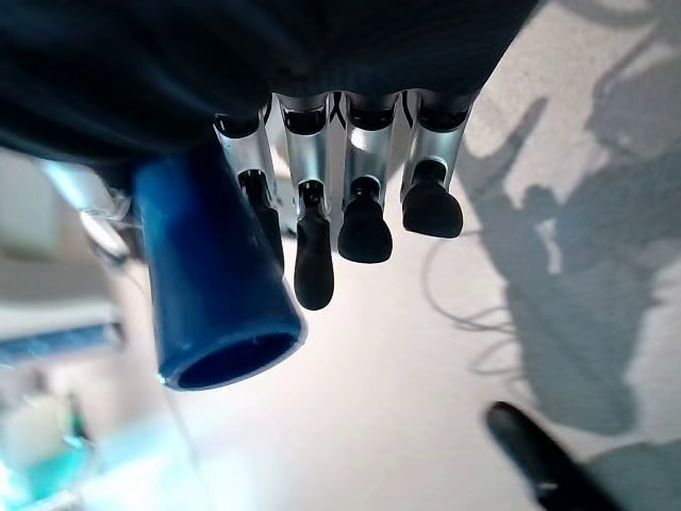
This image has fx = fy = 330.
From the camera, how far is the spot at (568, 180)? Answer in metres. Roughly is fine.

~0.35 m

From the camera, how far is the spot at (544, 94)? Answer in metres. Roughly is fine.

~0.33 m

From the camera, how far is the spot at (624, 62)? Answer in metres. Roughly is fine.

~0.29 m

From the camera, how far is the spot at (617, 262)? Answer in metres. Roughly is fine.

~0.35 m

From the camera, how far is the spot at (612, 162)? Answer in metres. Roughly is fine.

~0.32 m

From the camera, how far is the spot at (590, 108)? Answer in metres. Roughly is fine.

~0.32 m

